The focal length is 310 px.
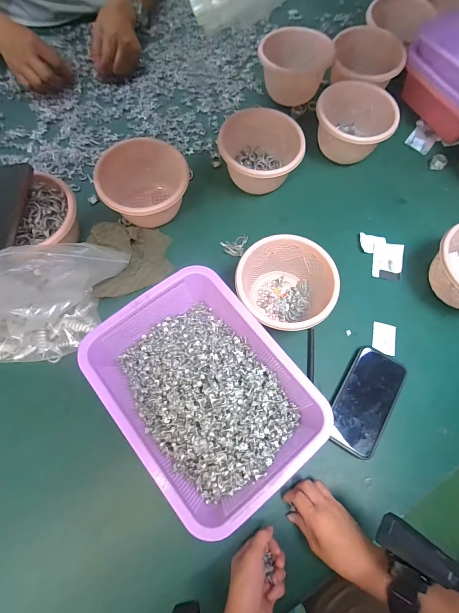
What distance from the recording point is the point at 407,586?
0.997ft

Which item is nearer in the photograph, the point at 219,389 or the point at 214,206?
the point at 219,389

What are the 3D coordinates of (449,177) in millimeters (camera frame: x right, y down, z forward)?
(444, -259, 628)

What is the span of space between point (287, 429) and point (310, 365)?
0.371ft

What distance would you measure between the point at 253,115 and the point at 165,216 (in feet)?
0.795

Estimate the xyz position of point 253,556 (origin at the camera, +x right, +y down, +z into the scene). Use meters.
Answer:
(0.028, 0.288, 0.352)

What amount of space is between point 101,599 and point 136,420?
231 mm

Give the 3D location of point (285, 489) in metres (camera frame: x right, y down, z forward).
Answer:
(0.079, 0.259, 0.434)

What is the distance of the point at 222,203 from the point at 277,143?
6.32 inches

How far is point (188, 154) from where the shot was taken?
2.092ft

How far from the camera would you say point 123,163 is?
21.44 inches

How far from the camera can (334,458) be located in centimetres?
45.1

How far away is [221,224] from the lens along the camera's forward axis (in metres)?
0.584

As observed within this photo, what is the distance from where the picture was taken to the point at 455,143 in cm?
62.2

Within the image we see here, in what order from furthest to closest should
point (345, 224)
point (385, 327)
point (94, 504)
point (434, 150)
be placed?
point (434, 150)
point (345, 224)
point (385, 327)
point (94, 504)

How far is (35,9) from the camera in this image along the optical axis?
71.6cm

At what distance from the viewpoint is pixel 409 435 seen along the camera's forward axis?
0.459 m

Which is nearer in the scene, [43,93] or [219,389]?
[219,389]

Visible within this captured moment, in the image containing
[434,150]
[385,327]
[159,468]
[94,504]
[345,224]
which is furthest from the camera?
[434,150]

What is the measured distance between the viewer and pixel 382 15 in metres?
0.695

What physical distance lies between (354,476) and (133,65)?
865 millimetres

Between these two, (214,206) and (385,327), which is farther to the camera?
(214,206)

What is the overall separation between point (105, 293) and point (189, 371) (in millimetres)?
214
